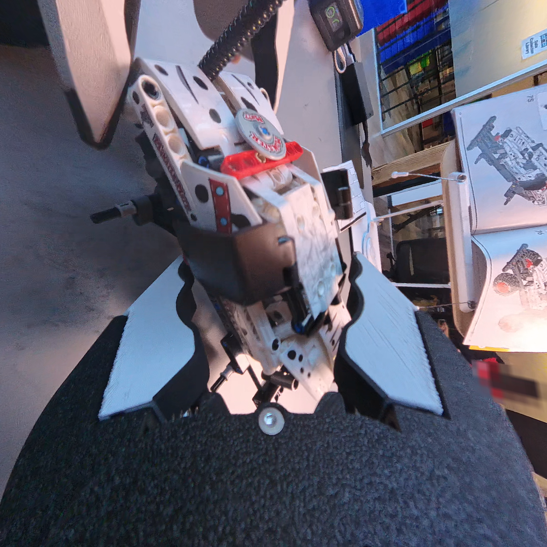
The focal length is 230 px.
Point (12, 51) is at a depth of 110mm.
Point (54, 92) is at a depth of 120mm.
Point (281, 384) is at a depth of 123mm.
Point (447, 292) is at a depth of 1854mm.
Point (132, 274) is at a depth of 142mm.
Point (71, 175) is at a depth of 123mm.
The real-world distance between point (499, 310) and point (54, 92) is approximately 512mm.
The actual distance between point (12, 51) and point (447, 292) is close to 2335mm.
